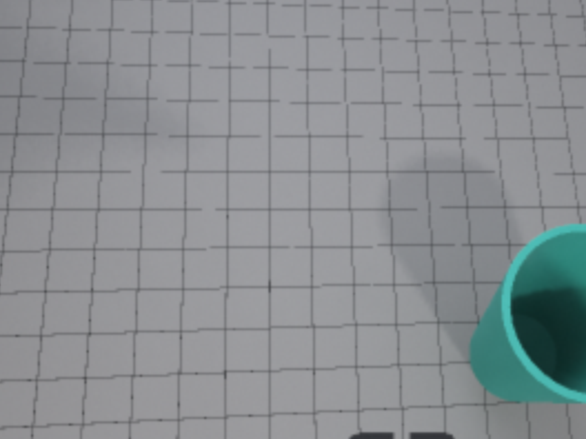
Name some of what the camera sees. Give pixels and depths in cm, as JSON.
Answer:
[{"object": "cup", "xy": [578, 320], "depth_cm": 26.6}]

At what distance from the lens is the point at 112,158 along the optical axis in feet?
1.113

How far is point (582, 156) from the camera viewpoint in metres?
0.332

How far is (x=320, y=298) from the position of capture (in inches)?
12.11

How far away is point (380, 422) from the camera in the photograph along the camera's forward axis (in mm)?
284

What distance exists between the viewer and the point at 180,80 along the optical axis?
355mm

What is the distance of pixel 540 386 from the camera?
204mm

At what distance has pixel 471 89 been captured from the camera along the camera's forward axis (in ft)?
1.146

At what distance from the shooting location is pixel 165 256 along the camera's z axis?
0.319m
